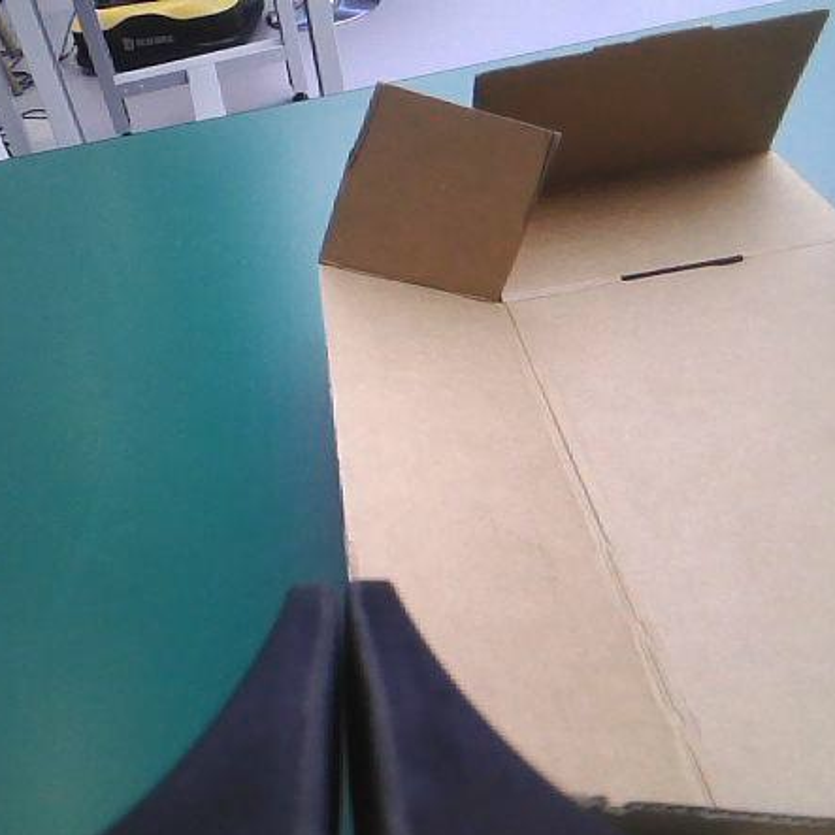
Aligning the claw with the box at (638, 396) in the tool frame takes 13 centimeters right and 7 centimeters down.
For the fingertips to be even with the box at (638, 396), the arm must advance 28 centimeters.
